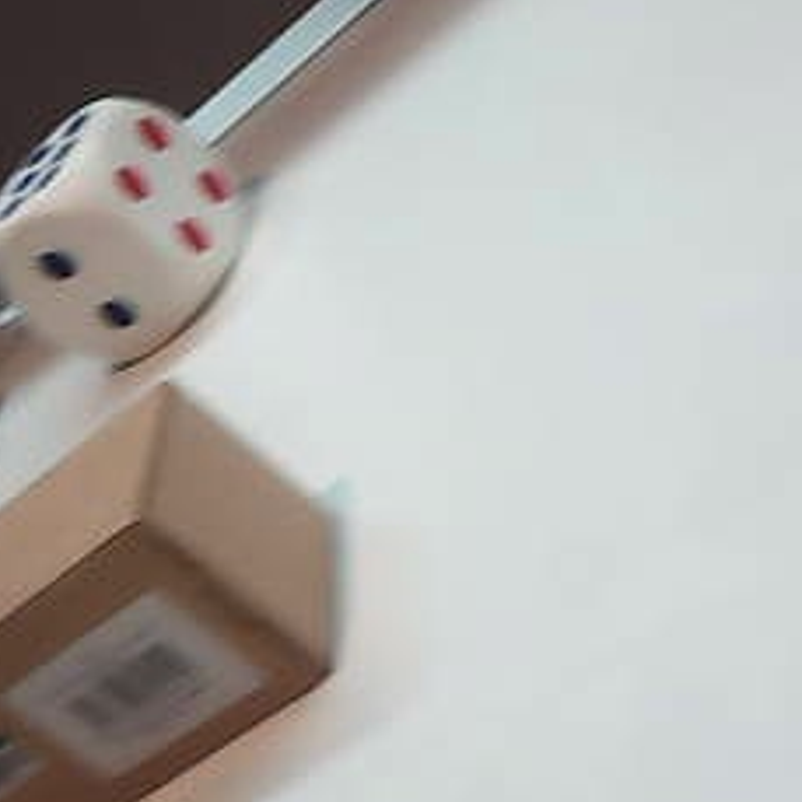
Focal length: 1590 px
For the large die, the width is 105 mm.
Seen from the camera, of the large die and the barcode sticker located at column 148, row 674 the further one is the large die.
